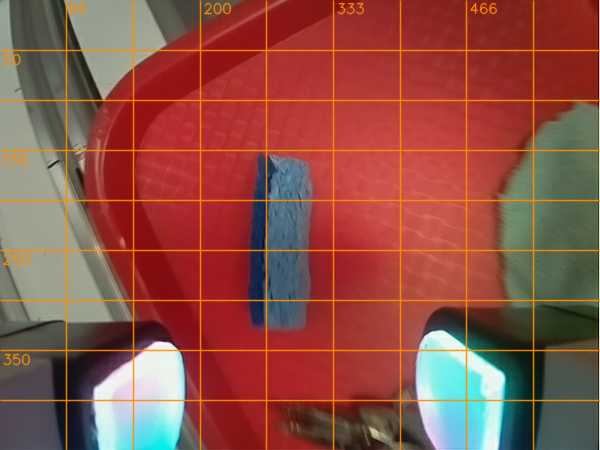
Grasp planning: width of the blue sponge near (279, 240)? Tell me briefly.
About 2.4 cm, judging by the image.
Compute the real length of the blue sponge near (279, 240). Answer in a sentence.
It comes to about 6.5 cm.
